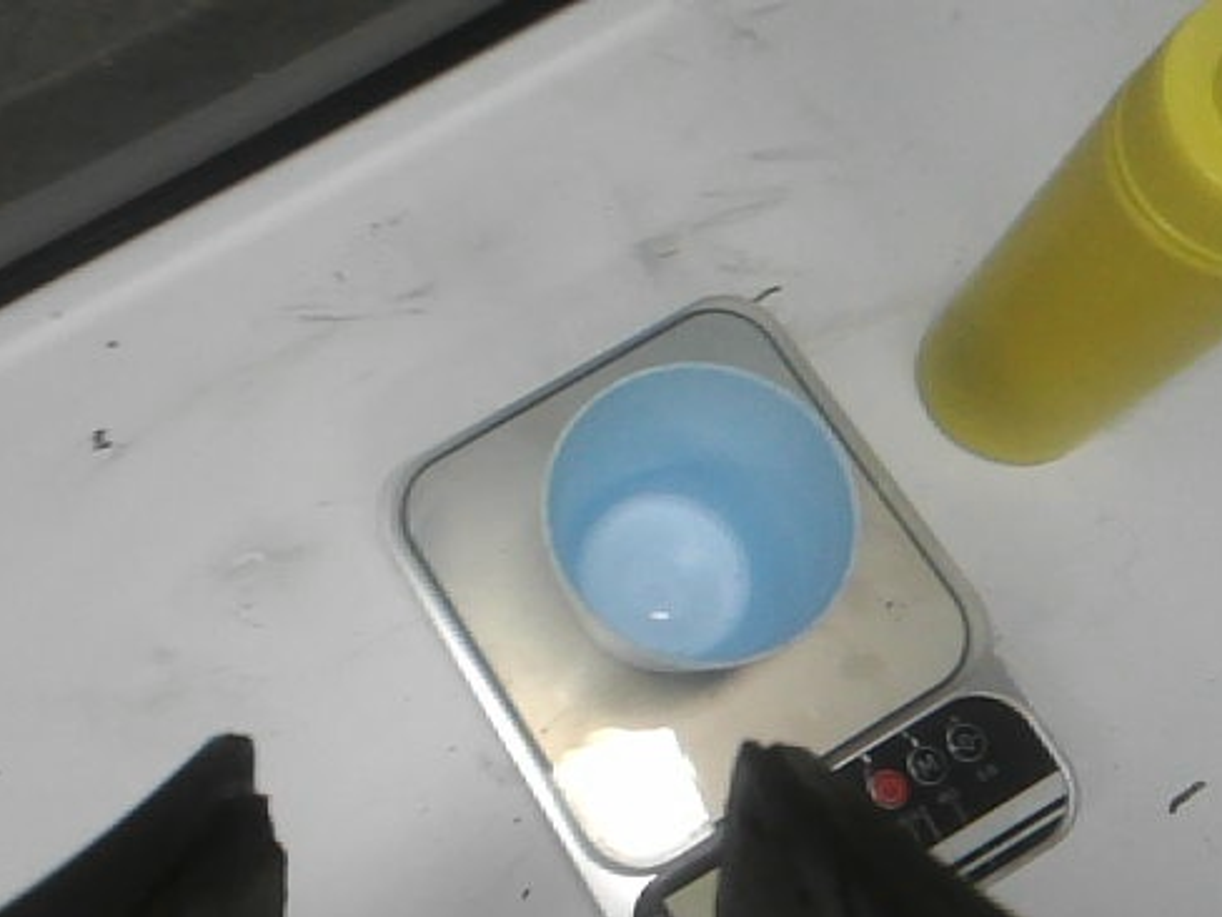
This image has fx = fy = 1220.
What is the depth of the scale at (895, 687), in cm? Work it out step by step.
Actual size ≈ 14.3 cm
Edges: (523, 772), (932, 539)
Size in the image = √((932 − 523)² + (772 − 539)²) = 471 px
Depth = focal length × actual size / size in the image = 1220 × 14.3 / 471 = 37.0 cm
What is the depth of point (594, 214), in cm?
44.4
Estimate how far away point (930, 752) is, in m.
0.375
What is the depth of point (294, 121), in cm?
45.4
